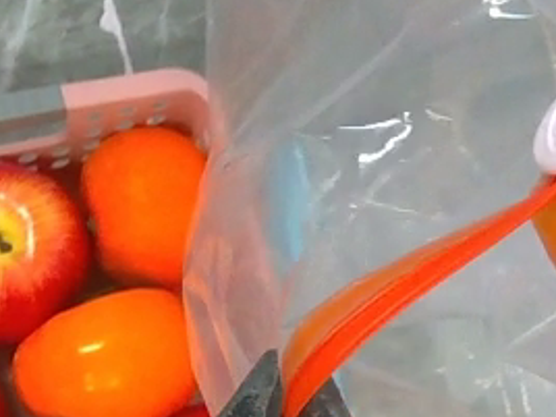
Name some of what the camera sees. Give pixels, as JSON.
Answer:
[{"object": "orange zipper", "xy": [415, 281]}, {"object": "bag", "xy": [415, 187]}]

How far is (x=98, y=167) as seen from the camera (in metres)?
0.365

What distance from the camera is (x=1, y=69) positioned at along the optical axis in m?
0.432

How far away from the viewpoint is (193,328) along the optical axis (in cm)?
33.9

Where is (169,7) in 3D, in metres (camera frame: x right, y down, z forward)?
(-0.060, -0.111, 0.466)

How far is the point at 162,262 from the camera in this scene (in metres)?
0.359

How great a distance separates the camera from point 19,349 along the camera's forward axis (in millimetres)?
347

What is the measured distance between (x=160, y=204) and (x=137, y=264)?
0.028 m

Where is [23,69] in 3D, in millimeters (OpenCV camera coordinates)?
(-130, -71, 435)

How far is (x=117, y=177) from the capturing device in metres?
0.360

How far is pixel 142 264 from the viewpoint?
1.178 ft

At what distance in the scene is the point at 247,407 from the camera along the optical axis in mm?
114
